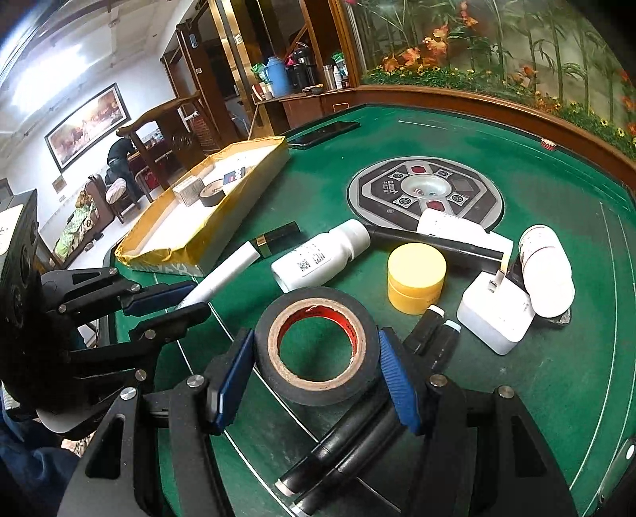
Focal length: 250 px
In this photo, of the spot at pixel (338,73) and the spot at pixel (218,229), the more distant one is the spot at pixel (338,73).
In this photo, of the spot at pixel (425,200) and the spot at pixel (346,188), the more distant one is the spot at pixel (346,188).
In this photo, of the spot at pixel (315,234) and the spot at pixel (481,357), the more distant one is the spot at pixel (315,234).
The distance from the camera to the spot at pixel (158,285) is 15 cm.
Measured point to point, the spot at pixel (346,188) and the spot at pixel (158,285) are 24 cm apart.
From the spot at pixel (481,357) to the spot at pixel (218,229) it is 26 cm.
Measured point to point, the spot at pixel (338,73) and the spot at pixel (425,200) are 154 cm apart.
